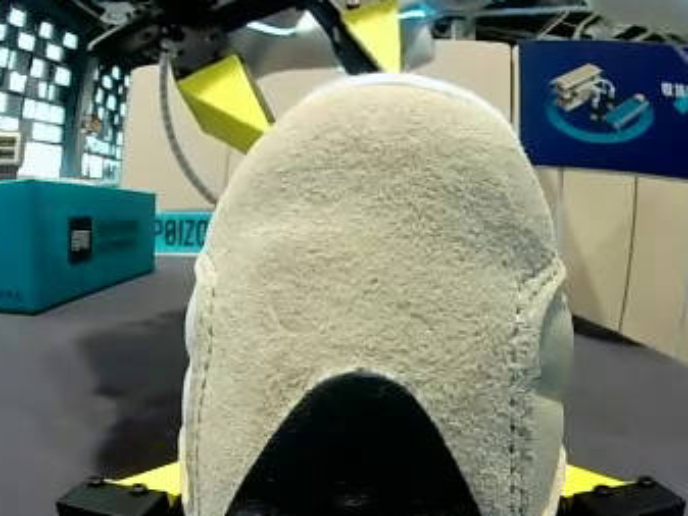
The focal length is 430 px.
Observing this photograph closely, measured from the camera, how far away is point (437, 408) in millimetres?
58

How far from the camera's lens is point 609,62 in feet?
5.071

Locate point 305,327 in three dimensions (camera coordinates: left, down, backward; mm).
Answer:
(6, 10, -63)

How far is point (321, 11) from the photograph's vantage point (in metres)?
0.147

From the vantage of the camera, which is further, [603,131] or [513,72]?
[513,72]

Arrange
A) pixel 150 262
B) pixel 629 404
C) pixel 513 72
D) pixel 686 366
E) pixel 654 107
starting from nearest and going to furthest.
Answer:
pixel 629 404 < pixel 686 366 < pixel 150 262 < pixel 654 107 < pixel 513 72

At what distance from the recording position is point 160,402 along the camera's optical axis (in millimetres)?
213

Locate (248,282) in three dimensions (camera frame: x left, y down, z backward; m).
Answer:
(0.015, 0.004, -0.067)

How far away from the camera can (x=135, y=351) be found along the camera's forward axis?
0.293 metres

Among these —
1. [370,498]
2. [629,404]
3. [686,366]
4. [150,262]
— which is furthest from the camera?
[150,262]

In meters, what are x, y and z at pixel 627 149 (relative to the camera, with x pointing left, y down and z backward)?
(-1.223, -0.504, -1.553)

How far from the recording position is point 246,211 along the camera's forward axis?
0.231 feet

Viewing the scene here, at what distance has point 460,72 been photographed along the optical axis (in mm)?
2047

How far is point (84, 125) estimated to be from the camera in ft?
18.318

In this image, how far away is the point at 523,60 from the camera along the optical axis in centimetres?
180.0

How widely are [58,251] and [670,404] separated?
0.589m

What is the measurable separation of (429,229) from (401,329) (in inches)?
0.62

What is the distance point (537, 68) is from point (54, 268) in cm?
204.3

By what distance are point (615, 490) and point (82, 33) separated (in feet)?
25.500

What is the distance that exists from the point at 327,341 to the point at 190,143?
2652 mm

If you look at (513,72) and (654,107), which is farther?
(513,72)

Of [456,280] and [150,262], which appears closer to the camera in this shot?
[456,280]

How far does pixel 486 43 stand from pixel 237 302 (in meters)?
2.354
